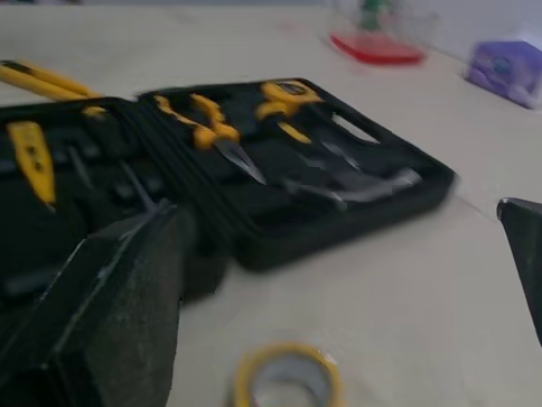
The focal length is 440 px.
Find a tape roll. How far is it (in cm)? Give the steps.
Position in the image: (287, 386)
Endpoints: (233, 389), (340, 389)
Span in pixels = 340 - 233 = 107 px
Real span ≈ 4.4 cm
Distance = focal length × real span / span in pixels = 440 × 4.4 / 107 = 18.1 cm
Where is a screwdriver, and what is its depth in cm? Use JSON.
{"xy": [33, 155], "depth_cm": 29.9}
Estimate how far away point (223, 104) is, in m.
0.411
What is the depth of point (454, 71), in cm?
70.6
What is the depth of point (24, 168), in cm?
28.6
